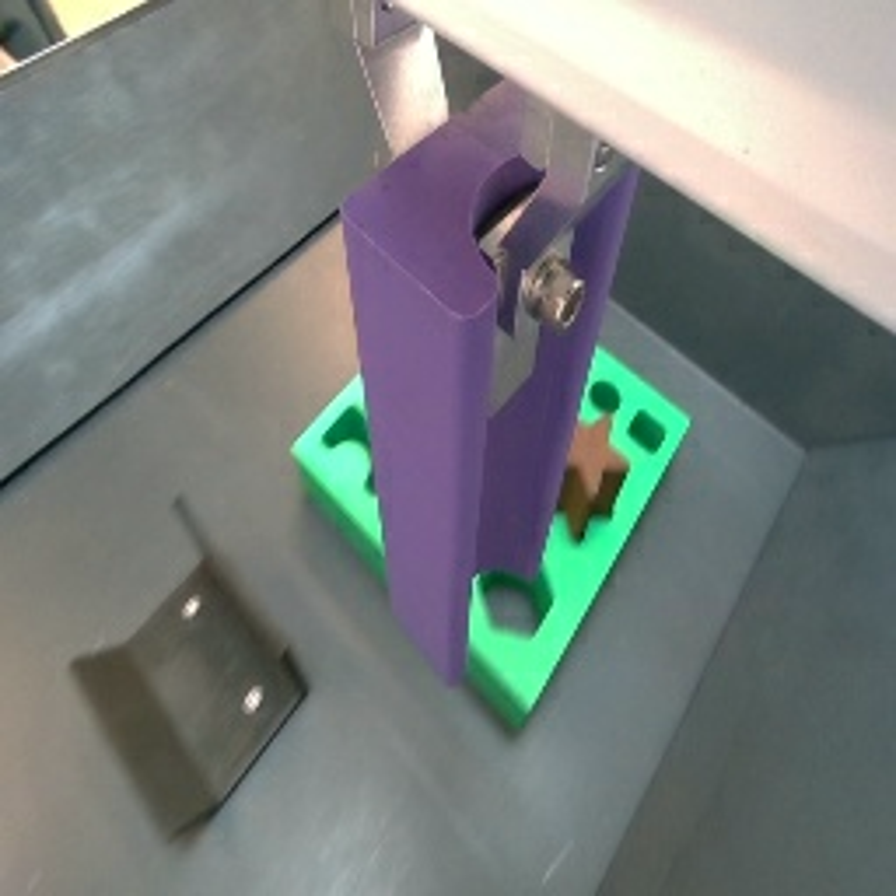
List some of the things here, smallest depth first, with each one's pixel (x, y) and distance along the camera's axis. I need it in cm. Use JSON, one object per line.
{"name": "green shape sorter board", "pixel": [512, 673], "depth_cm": 35.7}
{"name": "brown star block", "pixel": [596, 474], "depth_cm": 36.2}
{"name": "black metal bracket", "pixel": [194, 698], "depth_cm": 38.8}

